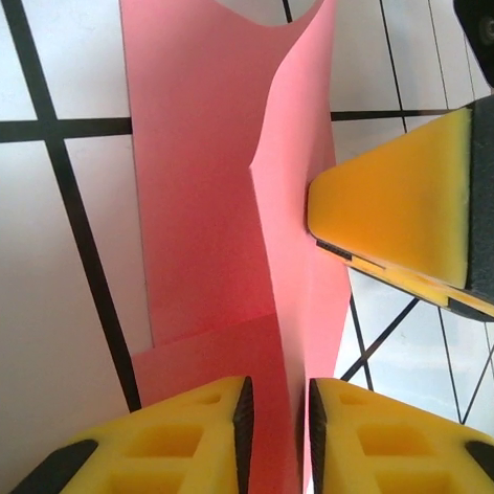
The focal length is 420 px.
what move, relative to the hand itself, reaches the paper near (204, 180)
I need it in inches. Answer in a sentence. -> To land the fingertips on the paper near (204, 180), translate the gripper 0.8 inches to the left, 1.5 inches up and 1.6 inches forward.
